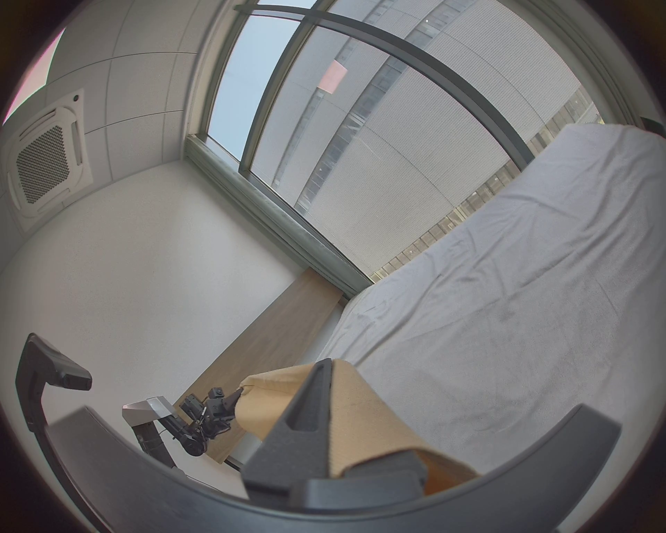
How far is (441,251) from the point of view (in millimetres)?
834

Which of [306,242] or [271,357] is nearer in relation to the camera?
[271,357]

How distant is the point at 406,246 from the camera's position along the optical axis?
4.148 feet

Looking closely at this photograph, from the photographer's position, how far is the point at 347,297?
62.77 inches

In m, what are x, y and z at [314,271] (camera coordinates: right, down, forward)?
(-0.159, 0.037, 1.588)

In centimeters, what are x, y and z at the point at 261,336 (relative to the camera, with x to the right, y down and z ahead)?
(-46.2, 44.7, 107.6)

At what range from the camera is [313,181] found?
1.343 m

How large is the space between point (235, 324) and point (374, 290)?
984mm

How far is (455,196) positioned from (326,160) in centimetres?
91.9

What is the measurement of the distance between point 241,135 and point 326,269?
5.100ft

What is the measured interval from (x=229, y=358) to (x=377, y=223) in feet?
4.370

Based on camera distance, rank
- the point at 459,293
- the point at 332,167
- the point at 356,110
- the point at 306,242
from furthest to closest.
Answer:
the point at 306,242 > the point at 332,167 > the point at 356,110 > the point at 459,293

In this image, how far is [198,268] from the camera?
1142 millimetres

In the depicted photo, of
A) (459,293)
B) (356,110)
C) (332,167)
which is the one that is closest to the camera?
(459,293)

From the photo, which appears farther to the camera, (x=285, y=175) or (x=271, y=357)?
(x=285, y=175)

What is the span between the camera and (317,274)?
5.192ft

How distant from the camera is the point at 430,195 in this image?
39.74 inches

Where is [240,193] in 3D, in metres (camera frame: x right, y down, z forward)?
(-0.819, -0.658, 1.429)

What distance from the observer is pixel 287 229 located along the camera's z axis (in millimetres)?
1431

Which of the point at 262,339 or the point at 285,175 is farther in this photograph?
the point at 285,175

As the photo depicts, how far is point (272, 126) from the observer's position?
1.216 m

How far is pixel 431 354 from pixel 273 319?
101.9 centimetres

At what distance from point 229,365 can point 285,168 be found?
1.516 meters
